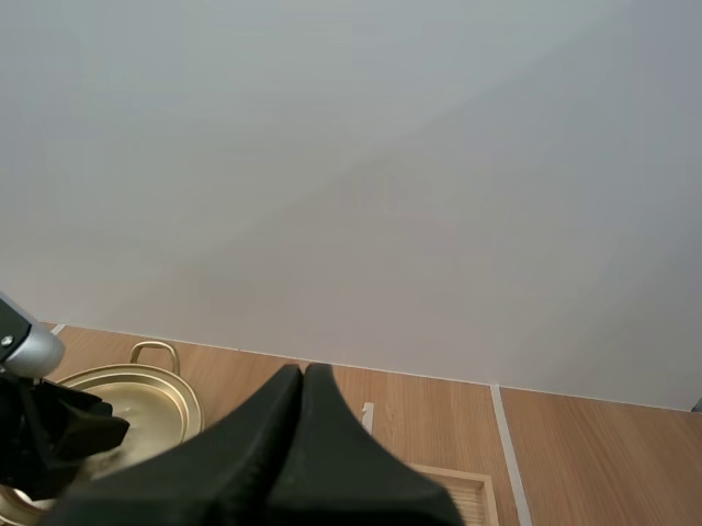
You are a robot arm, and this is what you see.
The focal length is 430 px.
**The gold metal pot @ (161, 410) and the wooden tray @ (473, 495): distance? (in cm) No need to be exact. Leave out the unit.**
32

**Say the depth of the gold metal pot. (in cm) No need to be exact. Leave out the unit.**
42

